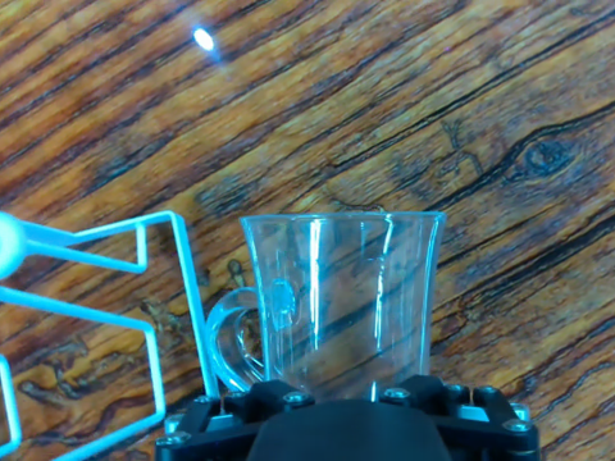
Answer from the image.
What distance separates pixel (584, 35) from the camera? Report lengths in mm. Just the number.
311
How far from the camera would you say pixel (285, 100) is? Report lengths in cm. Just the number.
32.8
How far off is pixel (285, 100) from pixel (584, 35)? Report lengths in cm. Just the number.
16.9
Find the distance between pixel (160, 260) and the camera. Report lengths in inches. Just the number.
12.7
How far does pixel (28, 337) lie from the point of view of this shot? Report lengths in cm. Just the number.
32.8
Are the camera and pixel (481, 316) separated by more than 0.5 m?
No.
